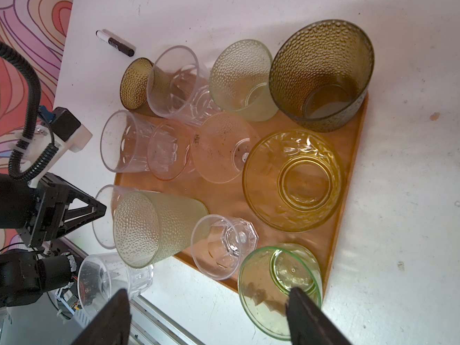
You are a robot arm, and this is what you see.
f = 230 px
> Which side of the fingers is the tray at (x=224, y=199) on, and how far over?
right by 3.1 cm
> how far is the tray in front of gripper along the direction its pointing
21.4 cm
